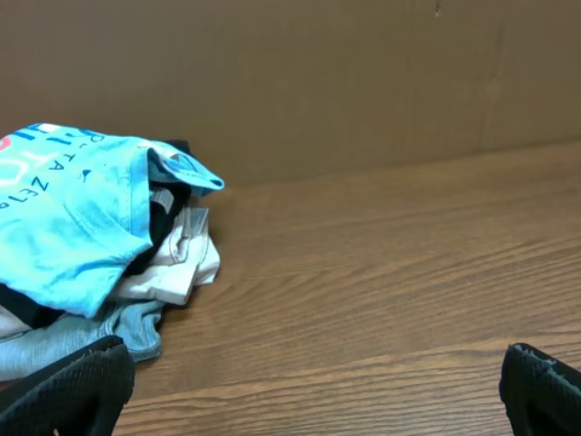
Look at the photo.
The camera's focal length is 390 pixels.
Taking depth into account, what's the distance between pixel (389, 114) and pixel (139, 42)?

350 mm

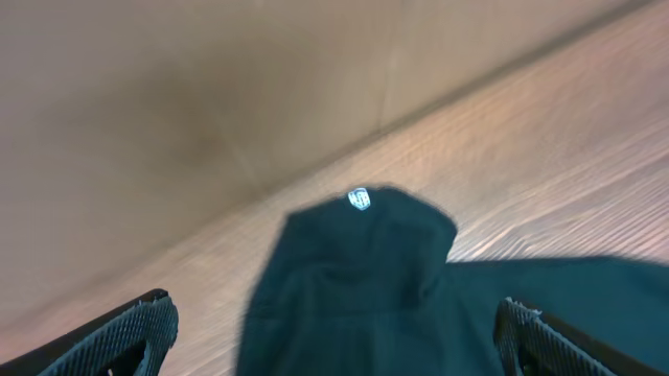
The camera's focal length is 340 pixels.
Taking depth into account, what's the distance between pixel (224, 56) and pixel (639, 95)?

432 mm

